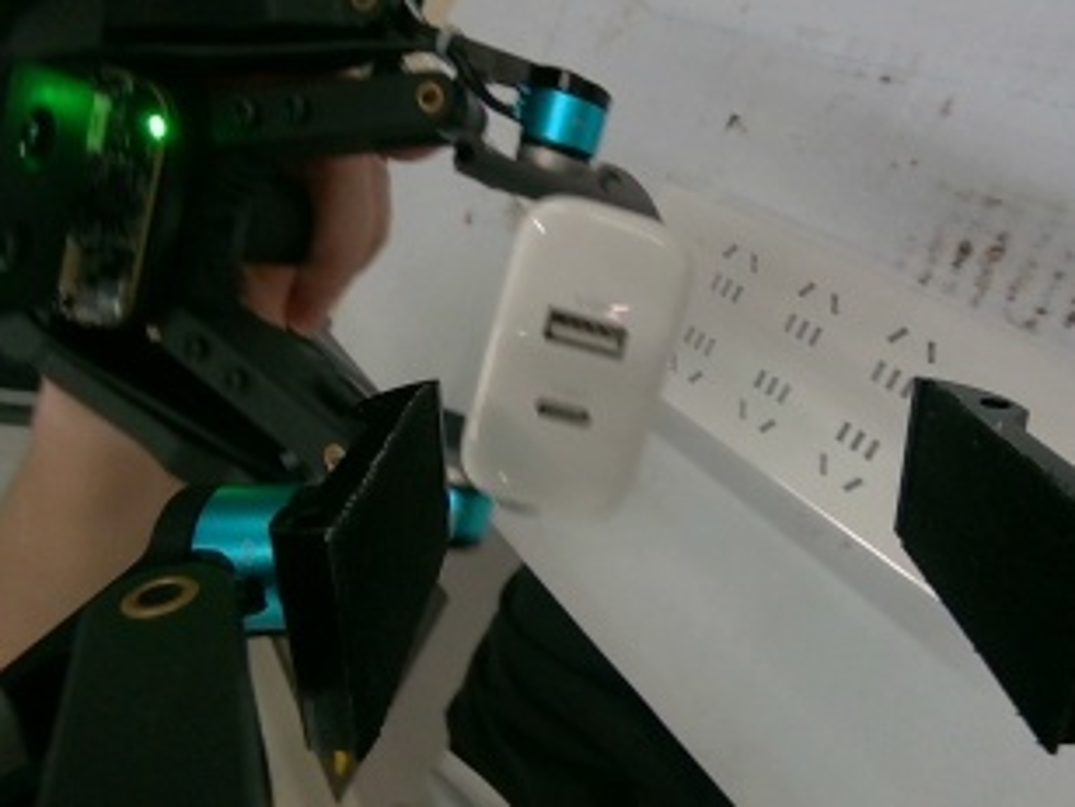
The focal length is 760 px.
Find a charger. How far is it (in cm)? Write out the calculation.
Pixel: (539, 448)
Opposite edges: (538, 508), (616, 211)
Size in the image = sqrt((616 - 538)**2 + (508 - 211)**2) = 307 px
Physical size ~ 5.8 cm
Distance = focal length * physical size / size in the image = 760 * 5.8 / 307 = 14.4 cm
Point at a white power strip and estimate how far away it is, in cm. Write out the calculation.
Pixel: (811, 337)
Opposite edges: (810, 505), (916, 292)
Size in the image = sqrt((916 - 810)**2 + (505 - 292)**2) = 238 px
Physical size ~ 8.5 cm
Distance = focal length * physical size / size in the image = 760 * 8.5 / 238 = 27.1 cm
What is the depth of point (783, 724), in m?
0.306
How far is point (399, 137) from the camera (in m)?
0.143
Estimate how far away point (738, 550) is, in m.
0.332
